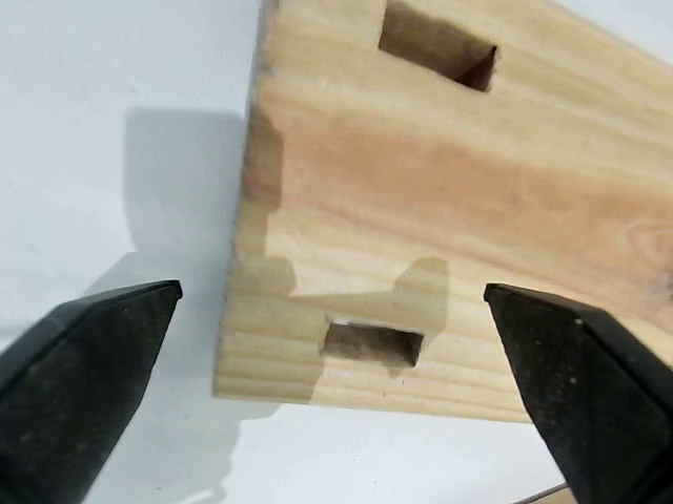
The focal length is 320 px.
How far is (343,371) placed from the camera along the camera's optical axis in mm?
121

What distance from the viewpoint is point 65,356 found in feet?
0.200

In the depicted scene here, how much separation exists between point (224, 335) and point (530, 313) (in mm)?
91

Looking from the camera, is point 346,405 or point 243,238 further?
point 346,405

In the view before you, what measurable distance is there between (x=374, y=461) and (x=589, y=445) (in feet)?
0.434

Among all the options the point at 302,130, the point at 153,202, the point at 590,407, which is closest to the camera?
the point at 590,407

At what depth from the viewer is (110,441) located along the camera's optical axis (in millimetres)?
73

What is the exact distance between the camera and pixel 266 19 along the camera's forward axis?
94 millimetres

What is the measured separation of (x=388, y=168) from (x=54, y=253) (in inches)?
5.01

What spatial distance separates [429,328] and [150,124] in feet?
0.424

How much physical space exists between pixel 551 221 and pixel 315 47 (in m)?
0.105

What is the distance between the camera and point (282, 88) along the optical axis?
9.5cm

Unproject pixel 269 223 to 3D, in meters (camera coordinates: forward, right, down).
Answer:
(0.101, -0.021, -0.015)

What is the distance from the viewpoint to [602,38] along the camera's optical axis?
116 mm

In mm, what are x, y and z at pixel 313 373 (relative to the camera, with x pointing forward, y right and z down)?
(118, -8, 38)

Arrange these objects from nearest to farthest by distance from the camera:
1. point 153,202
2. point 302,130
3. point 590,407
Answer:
1. point 590,407
2. point 302,130
3. point 153,202

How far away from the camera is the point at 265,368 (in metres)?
0.115

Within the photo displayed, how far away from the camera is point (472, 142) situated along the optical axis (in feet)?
0.362

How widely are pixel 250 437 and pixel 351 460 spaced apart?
2.16 inches

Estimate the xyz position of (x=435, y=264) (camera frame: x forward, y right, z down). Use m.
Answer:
(0.115, 0.036, -0.002)

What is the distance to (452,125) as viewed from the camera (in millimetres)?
108

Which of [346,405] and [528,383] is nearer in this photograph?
[528,383]

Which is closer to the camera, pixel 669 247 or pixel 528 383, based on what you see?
pixel 528 383
